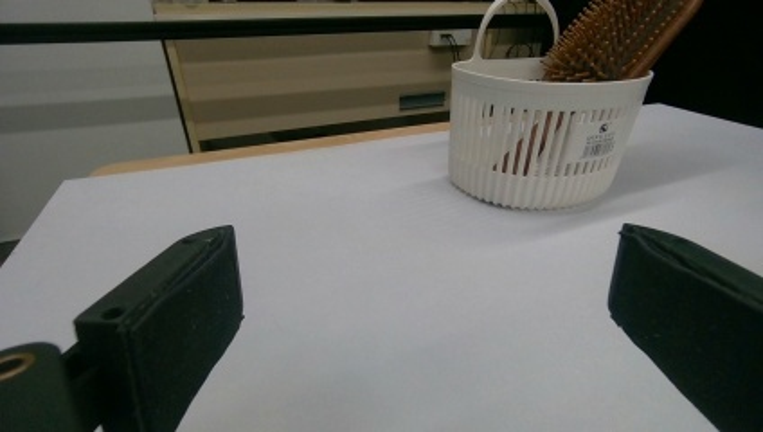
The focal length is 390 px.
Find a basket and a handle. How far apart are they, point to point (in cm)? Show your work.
Basket: at (538, 130), depth ~ 27.7 cm
Handle: at (483, 24), depth ~ 32.9 cm
Difference in the image plane ~ 10.5 cm
Depth difference = 32.9 - 27.7 = 5.2 cm
Straight-line distance = sqrt(difference in the image plane**2 + depth difference**2) = sqrt(10.5**2 + 5.2**2) = 11.7 cm
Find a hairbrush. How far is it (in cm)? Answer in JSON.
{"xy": [616, 40], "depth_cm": 31.9}
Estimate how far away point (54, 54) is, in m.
1.067
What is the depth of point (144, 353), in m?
0.058
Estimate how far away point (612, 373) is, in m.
0.181
